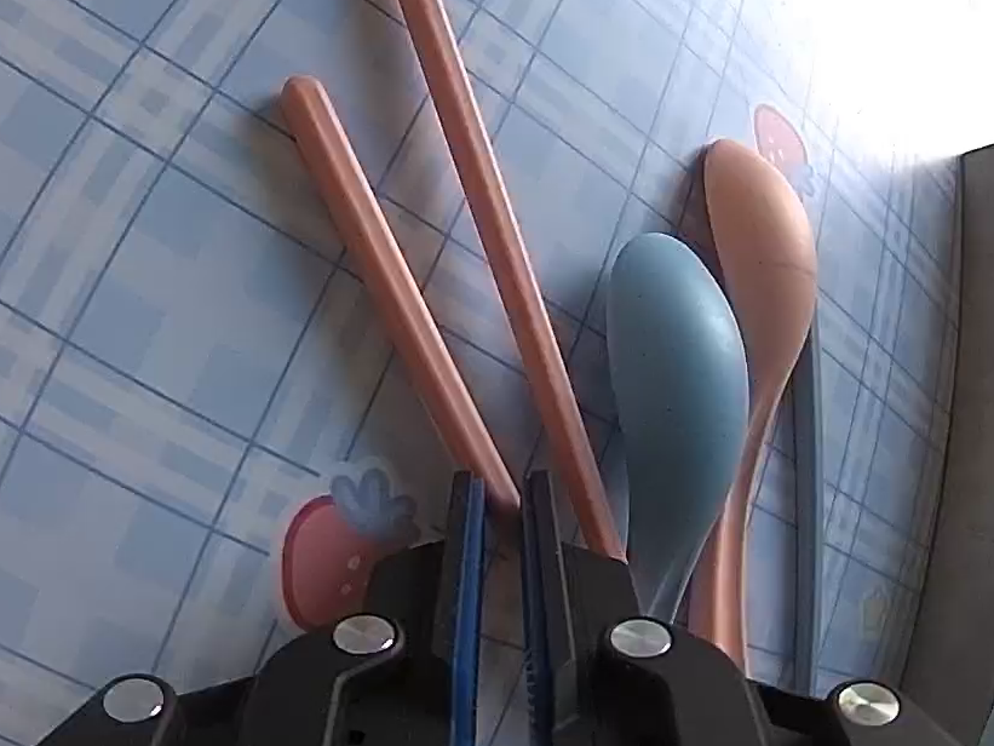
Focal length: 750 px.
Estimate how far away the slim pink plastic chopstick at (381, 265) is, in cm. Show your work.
Real size ~ 8.5 cm
Edges: (291, 77), (499, 511)
Size in pixels = sqrt((499 - 291)**2 + (511 - 77)**2) = 481 px
Depth = focal length * real size / size in pixels = 750 * 8.5 / 481 = 13.3 cm
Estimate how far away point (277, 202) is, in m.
0.124
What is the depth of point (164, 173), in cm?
11.4
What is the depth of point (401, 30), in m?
0.141
